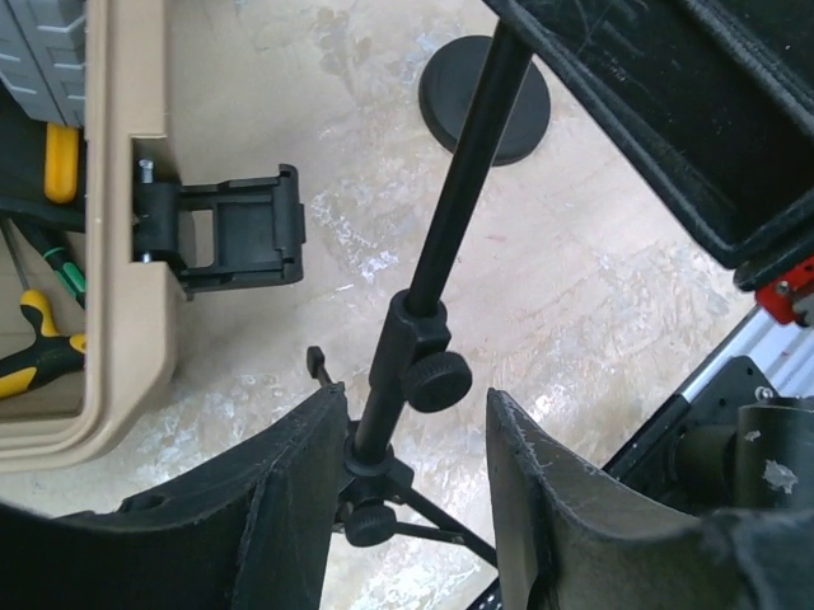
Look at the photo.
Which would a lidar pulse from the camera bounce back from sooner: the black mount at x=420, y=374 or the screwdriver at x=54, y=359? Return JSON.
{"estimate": "the black mount"}
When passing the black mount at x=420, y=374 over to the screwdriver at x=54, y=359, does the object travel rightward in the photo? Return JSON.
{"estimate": "no"}
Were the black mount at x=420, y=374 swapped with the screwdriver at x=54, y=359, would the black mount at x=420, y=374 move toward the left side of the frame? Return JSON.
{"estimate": "yes"}
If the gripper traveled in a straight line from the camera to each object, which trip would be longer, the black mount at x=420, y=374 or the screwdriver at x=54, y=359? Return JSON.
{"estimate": "the screwdriver"}
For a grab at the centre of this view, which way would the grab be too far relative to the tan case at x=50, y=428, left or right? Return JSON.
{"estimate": "right"}
